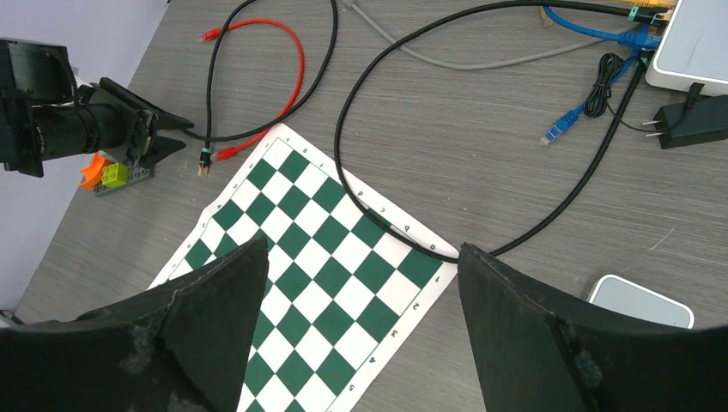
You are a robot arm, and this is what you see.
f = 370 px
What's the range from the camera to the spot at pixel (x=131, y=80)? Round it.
0.71 meters.

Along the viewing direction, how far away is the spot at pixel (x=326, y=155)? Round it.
0.50 meters.

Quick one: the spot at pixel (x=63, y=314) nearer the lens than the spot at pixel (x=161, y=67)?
Yes.

